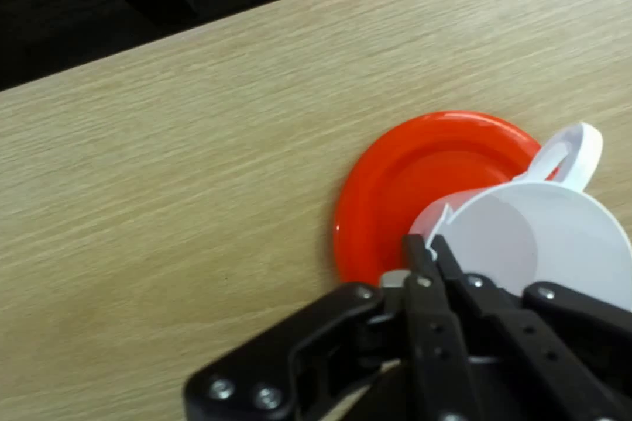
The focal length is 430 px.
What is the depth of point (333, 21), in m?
0.230
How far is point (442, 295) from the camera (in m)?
0.120
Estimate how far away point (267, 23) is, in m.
0.228
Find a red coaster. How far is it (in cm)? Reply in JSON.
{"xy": [379, 193], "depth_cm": 23.6}
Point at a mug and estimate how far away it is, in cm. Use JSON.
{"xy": [577, 246], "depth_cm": 17.7}
